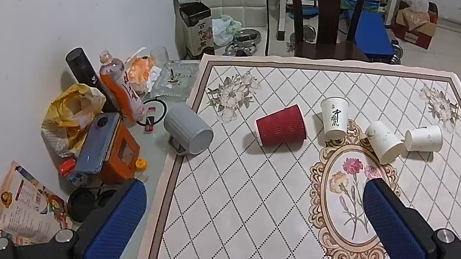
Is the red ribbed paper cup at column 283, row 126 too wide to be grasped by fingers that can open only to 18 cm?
Nope
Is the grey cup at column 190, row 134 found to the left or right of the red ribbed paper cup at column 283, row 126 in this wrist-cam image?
left
